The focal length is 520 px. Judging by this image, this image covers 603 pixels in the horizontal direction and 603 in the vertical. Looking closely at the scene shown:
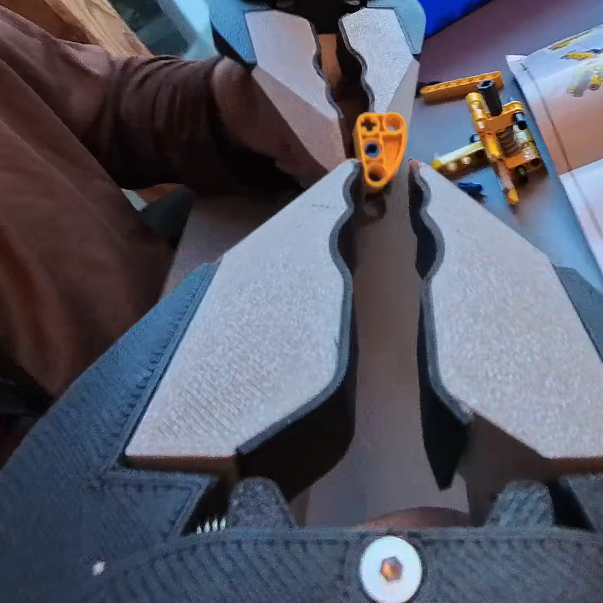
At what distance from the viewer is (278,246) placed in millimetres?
101

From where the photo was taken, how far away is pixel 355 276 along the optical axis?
260mm

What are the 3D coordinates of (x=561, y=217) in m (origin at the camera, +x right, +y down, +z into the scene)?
(0.112, -0.036, 0.204)

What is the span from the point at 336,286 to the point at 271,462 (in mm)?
31

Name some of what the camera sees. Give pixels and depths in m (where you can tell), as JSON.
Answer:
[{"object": "loose yellow beam", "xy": [459, 89]}, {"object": "part-built yellow model", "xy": [496, 139], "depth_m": 0.216}]

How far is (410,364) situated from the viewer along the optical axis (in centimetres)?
20.8

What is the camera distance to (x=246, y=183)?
364 mm

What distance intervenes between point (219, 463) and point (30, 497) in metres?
0.021

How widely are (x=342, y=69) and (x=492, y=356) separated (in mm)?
162

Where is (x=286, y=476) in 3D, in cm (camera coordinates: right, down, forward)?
(-0.1, 2.2, 7.5)

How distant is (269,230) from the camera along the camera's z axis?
10.7cm

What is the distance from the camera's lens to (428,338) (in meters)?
0.081

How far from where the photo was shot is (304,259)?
0.322ft

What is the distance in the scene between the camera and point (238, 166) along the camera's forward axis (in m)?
0.357
